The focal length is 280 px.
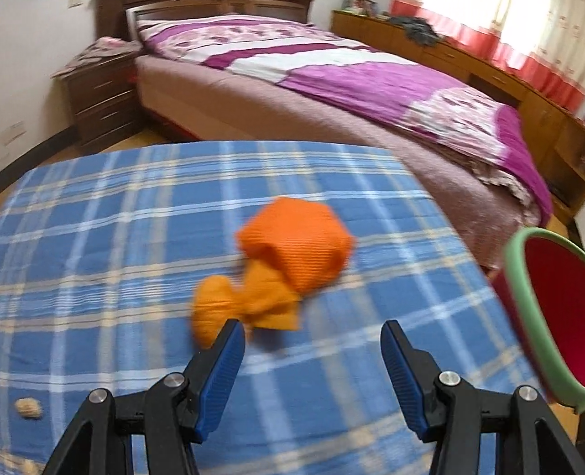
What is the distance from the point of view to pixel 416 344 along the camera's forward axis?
7.24 inches

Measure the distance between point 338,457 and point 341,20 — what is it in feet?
11.989

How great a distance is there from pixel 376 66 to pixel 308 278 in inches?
57.42

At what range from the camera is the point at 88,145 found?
119.1cm

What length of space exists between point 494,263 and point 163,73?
149.2 centimetres

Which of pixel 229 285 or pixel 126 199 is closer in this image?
pixel 229 285

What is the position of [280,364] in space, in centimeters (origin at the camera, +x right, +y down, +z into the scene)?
(-0.9, 8.1, 16.6)

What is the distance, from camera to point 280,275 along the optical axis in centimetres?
18.1

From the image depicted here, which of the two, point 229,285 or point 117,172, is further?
point 117,172

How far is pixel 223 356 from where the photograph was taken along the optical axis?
91 millimetres

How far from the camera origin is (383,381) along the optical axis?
0.162 meters

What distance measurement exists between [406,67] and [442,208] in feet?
4.337

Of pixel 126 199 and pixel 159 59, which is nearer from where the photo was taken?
pixel 126 199

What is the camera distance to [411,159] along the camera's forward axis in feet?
2.102

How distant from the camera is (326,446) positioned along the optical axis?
0.130 meters

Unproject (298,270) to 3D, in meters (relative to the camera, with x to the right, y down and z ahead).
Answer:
(0.004, 0.021, 0.182)

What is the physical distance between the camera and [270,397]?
0.492 ft
